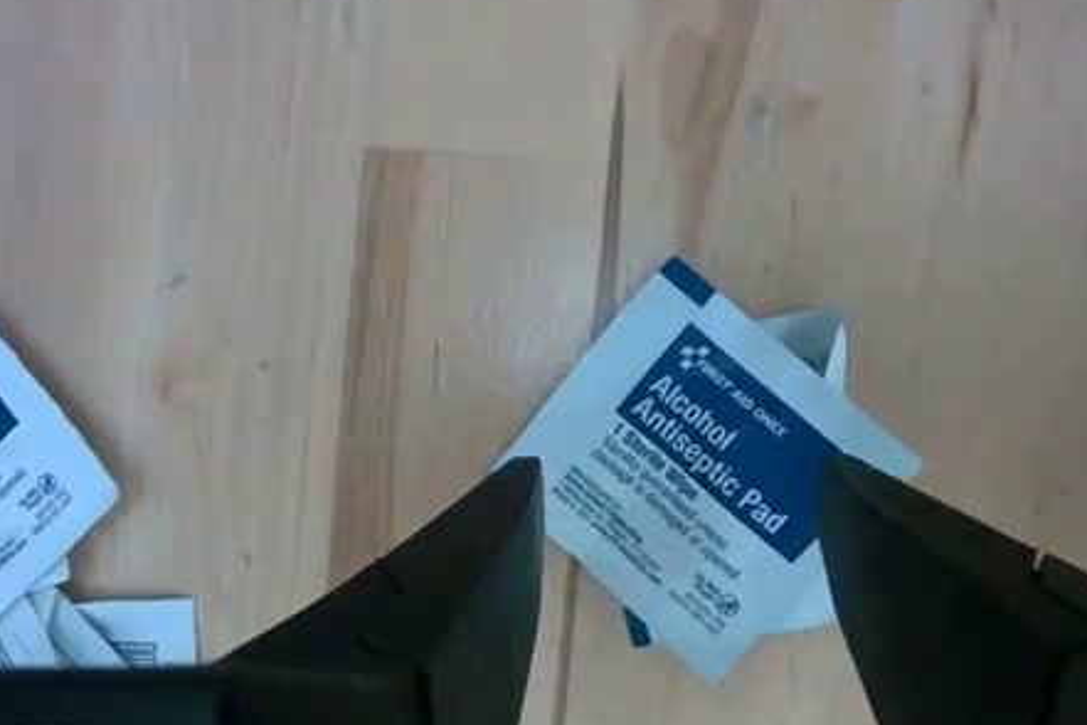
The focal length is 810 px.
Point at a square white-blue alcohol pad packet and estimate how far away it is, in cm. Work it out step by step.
Pixel: (706, 474)
Edge pixels: (616, 601), (807, 362)
Size in pixels = sqrt((807 - 616)^2 + (601 - 362)^2) = 306 px
True size ≈ 5.0 cm
Distance from the camera = focal length * true size / size in pixels = 810 * 5.0 / 306 = 13.2 cm
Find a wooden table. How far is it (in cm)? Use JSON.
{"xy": [947, 146], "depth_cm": 12.6}
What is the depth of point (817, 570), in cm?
12.7
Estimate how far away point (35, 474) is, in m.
0.15
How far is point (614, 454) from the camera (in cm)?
13.1
